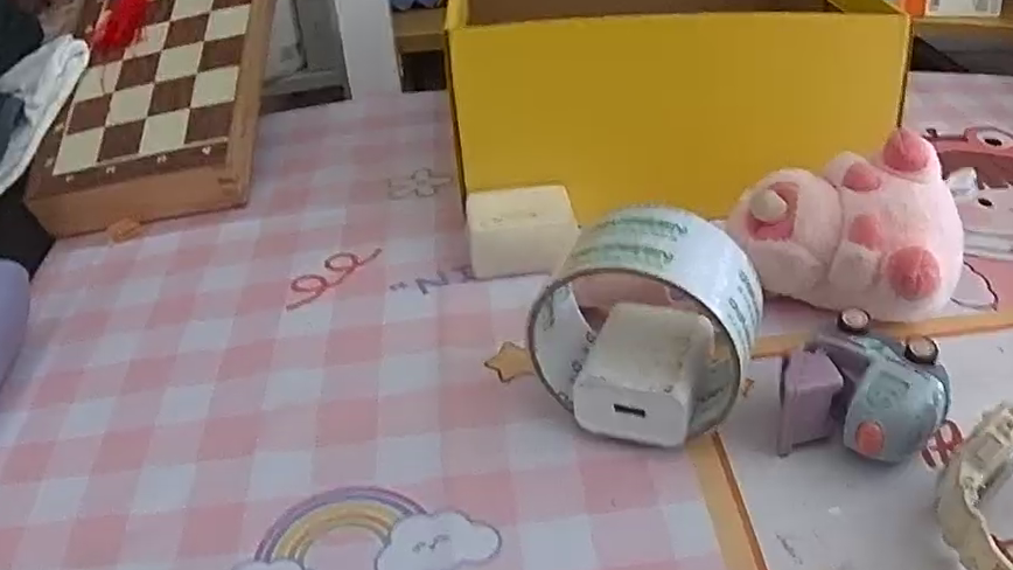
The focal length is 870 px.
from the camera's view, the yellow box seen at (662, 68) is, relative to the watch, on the left.
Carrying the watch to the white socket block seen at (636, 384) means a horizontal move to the left in the frame.
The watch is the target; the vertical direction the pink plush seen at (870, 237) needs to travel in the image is down.
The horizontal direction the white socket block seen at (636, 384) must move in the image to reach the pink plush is right.
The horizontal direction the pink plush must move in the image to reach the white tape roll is left.
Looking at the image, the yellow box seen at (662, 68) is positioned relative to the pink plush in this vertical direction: up.
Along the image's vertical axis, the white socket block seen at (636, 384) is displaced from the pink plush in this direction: down.
